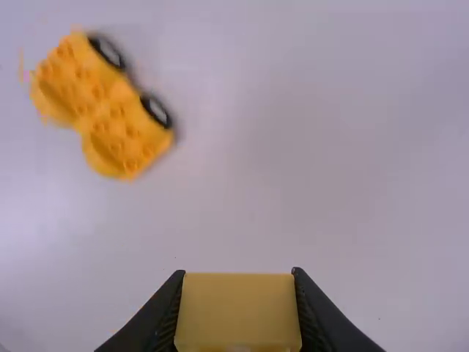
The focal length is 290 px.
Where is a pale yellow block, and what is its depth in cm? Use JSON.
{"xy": [230, 312], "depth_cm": 7.5}
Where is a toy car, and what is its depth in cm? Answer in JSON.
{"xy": [83, 92], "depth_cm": 18.8}
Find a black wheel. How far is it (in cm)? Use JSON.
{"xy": [105, 48], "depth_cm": 19.2}
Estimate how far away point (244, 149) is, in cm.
21.3
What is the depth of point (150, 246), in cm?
24.2
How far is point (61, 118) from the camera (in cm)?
18.9
